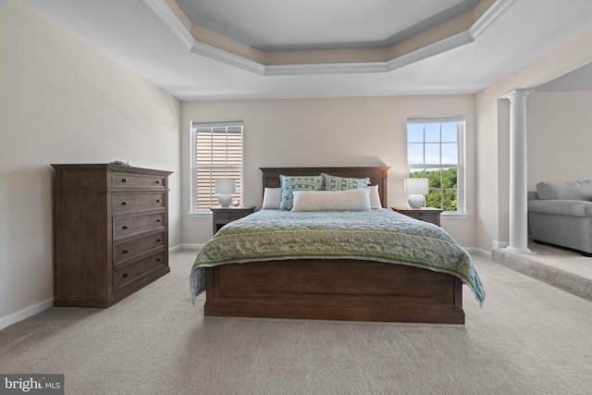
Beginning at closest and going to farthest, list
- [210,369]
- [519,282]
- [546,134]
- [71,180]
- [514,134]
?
[210,369] → [71,180] → [519,282] → [514,134] → [546,134]

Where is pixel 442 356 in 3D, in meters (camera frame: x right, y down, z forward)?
(0.86, 0.93, 1.71)

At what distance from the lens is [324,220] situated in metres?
2.53

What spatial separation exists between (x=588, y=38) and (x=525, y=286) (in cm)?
241

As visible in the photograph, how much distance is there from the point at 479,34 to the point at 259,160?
3.22 metres

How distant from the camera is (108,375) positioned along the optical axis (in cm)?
155

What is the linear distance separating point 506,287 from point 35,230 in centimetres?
429

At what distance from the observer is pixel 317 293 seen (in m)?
2.22

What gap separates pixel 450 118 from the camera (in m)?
4.58

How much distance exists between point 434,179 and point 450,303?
9.85 ft

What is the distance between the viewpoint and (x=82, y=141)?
286 cm

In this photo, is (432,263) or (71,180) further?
(71,180)

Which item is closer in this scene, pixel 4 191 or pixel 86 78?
pixel 4 191

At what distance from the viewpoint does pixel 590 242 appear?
338 cm

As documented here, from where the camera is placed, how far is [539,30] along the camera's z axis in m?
2.72

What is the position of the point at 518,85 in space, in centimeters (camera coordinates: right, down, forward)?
(274, -138, 360)

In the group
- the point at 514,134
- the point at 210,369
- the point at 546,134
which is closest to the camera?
the point at 210,369

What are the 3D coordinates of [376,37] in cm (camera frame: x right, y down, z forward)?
(94, -187, 341)

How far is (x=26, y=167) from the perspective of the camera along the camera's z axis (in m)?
2.28

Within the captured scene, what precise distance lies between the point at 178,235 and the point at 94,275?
2376mm

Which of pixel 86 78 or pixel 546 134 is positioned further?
pixel 546 134

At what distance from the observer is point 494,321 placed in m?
2.17

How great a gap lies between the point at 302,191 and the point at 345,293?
1.85m
